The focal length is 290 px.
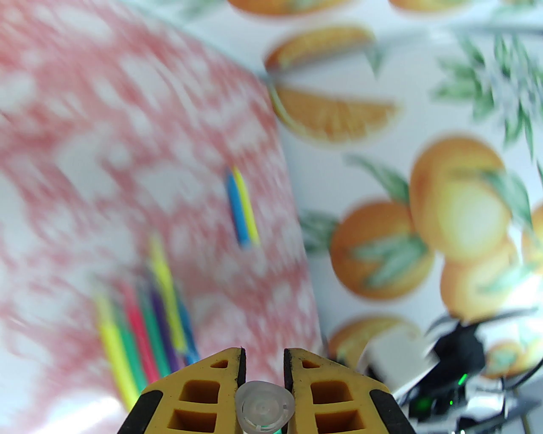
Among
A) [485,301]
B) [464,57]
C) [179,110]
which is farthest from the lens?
[485,301]

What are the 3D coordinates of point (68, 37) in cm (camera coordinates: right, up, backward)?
(-20.4, 18.9, -19.2)

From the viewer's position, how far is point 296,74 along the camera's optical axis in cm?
67.0

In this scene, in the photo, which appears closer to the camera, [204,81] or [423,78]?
[204,81]

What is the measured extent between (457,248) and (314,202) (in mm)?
387

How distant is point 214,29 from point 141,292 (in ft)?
1.531

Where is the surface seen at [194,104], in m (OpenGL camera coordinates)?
(-0.102, 0.166, -0.388)

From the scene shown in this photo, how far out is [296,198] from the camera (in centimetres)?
72.7

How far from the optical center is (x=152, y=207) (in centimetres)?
29.0

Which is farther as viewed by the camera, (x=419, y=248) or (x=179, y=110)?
(x=419, y=248)

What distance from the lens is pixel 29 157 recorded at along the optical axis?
0.540 feet

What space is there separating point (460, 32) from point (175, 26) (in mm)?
674

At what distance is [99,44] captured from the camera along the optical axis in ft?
0.762

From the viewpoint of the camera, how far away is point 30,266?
6.13 inches

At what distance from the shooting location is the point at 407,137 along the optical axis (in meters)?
0.594

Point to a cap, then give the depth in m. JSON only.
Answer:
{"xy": [265, 409], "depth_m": 0.058}

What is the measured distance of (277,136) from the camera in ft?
2.211

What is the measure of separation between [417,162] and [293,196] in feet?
1.026
